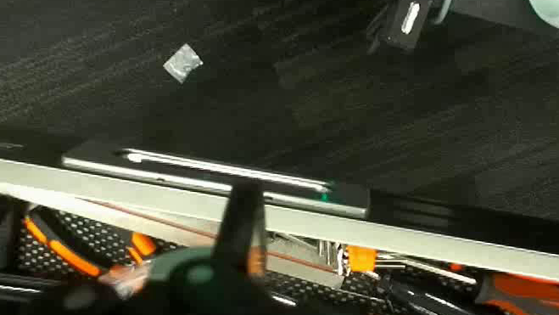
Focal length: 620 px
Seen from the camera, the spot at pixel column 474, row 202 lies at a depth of 49.1in.
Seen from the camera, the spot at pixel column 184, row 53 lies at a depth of 49.7in.
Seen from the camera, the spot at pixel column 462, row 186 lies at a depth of 48.9in.
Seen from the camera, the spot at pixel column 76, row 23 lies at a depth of 50.4in.
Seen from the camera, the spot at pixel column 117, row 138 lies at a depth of 52.6in.
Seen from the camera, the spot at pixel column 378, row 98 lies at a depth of 48.0in.
